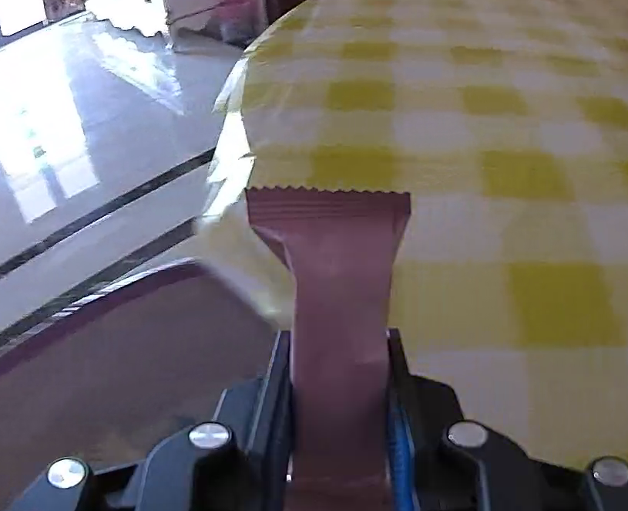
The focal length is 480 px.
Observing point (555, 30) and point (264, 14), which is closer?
point (555, 30)

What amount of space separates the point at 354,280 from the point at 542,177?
0.246 m

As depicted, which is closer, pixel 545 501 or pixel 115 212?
pixel 545 501

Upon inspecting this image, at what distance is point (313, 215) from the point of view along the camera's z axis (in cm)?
11.1

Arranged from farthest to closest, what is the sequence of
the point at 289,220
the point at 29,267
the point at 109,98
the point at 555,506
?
the point at 109,98 > the point at 29,267 > the point at 289,220 > the point at 555,506

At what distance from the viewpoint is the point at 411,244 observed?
25.8cm

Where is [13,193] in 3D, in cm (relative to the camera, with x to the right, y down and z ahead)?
(-135.7, -25.9, 181.9)

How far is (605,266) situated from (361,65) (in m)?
0.309

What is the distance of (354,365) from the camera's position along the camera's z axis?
0.328ft

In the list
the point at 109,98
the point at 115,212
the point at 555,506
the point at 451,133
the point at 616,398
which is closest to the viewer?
the point at 555,506

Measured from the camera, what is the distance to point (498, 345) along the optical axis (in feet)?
0.672

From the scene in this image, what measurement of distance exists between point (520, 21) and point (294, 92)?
1.229 ft

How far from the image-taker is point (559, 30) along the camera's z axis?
1.741 feet

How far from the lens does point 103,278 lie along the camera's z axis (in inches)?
55.19

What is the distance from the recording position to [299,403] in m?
0.099

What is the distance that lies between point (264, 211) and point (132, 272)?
1418 millimetres

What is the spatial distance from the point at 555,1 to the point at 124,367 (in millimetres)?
825

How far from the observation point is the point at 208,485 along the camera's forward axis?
0.237ft

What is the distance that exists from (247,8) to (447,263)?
2.971 m

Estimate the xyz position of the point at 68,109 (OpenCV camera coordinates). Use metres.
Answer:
(-1.420, -0.810, 2.383)

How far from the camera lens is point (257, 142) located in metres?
0.347

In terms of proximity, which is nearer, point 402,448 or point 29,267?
point 402,448

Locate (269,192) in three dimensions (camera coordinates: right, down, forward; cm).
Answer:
(-1.1, -1.5, 11.5)
